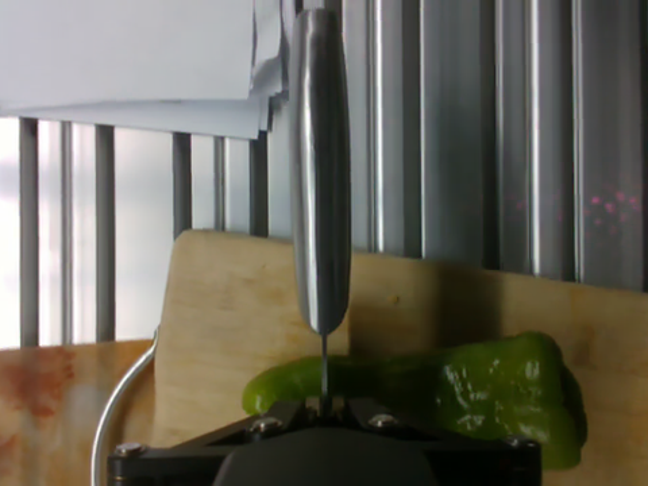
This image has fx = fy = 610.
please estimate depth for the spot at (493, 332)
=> 29.4 cm
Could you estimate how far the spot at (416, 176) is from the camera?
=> 31.4 cm
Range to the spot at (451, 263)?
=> 31.2 cm
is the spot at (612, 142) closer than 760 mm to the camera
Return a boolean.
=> true
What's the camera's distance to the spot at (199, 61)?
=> 30.7 cm
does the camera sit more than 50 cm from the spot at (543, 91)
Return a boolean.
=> false
